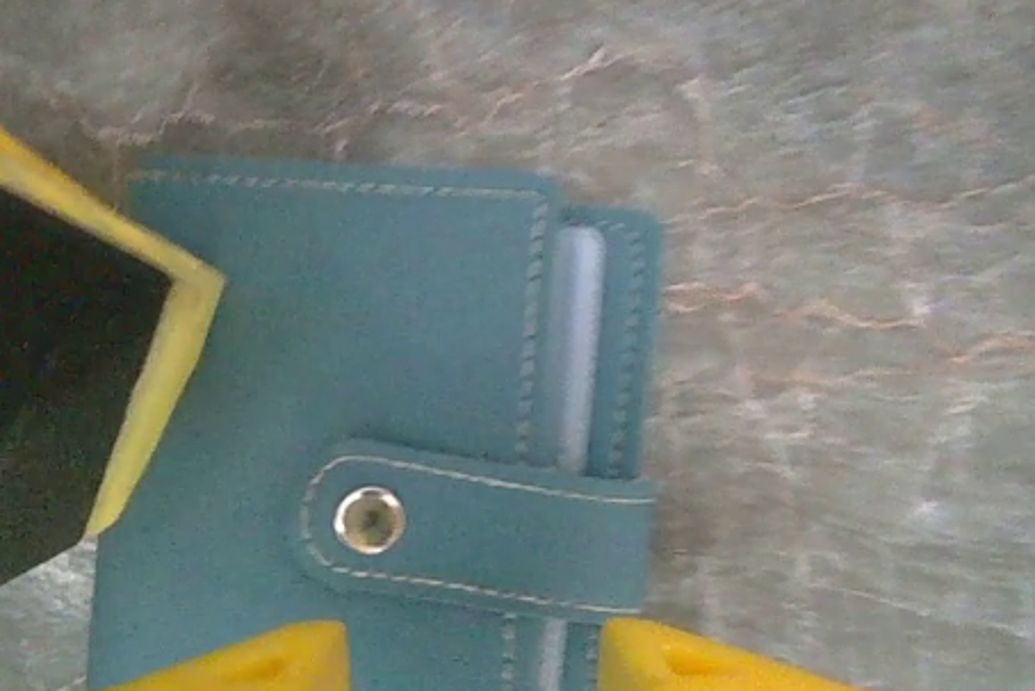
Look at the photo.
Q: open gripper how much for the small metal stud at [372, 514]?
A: Roughly 1.0 cm.
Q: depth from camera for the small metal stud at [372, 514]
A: Roughly 13.2 cm.
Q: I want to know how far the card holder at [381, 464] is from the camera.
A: Roughly 13.2 cm.
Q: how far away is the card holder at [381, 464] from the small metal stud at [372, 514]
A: Roughly 0.8 cm.
